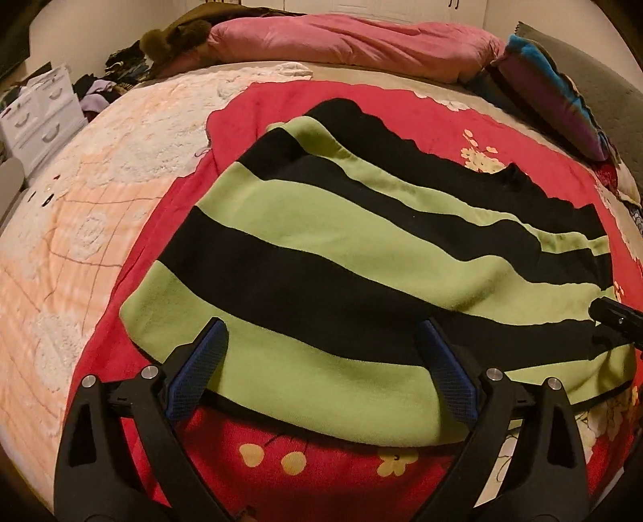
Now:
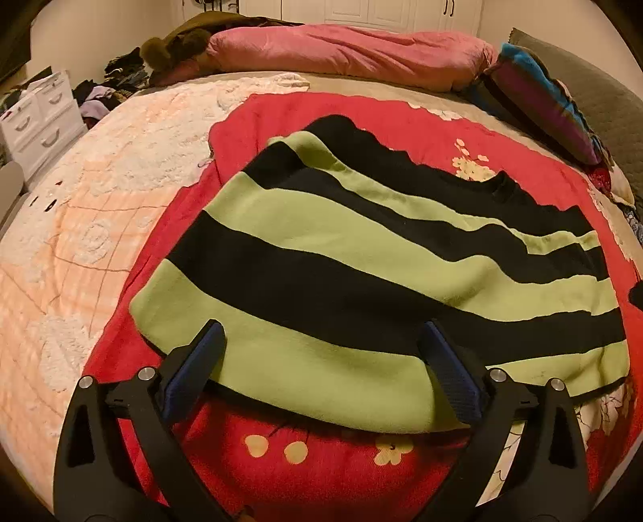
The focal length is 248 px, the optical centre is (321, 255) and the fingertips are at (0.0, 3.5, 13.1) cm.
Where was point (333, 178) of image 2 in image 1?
[337, 166]
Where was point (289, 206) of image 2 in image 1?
[288, 200]
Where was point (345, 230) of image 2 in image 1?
[347, 228]
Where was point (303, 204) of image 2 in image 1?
[303, 197]
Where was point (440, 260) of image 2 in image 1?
[450, 259]
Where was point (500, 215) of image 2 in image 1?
[514, 208]
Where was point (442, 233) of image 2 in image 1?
[453, 228]
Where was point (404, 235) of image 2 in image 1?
[413, 230]
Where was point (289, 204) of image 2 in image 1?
[288, 197]
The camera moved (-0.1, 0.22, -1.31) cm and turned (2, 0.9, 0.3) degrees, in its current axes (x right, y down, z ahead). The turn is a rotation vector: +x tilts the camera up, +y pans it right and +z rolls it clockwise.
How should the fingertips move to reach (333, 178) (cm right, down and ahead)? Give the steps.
Match in image 1: (337, 166)
Lens distortion: small
Without the rotation = (337, 166) rotated by (-2, -0.9, -0.3) degrees = (332, 176)
Shift in y = 176 - 178 = -2 px, too small to triangulate
Depth by eye ≈ 18.1 cm
Right of the camera ≈ 0.9 cm
Down from the camera ≈ -5.9 cm
Offset = (right, down, depth) - fingertips = (0.9, -5.9, 18.1) - (0.0, 3.5, 13.1) = (0.9, -9.4, 5.0) cm
Between the fingers? no
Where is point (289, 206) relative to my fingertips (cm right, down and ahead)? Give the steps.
Match in image 1: (288, 200)
Lens distortion: small
Without the rotation = (288, 200) rotated by (-2, -0.9, -0.3) degrees = (284, 209)
Shift in x = 284 - 289 = -5 px, too small to triangulate
Depth by eye ≈ 14.7 cm
Right of the camera = (x - centre x) * depth / focal length = (289 - 321) * 14.7 / 248 = -1.9 cm
Down from the camera = (y - centre y) * depth / focal length = (206 - 255) * 14.7 / 248 = -2.9 cm
Offset = (right, down, depth) - fingertips = (-1.9, -2.9, 14.7) - (0.0, 3.5, 13.1) = (-1.9, -6.4, 1.6) cm
Between the fingers? no
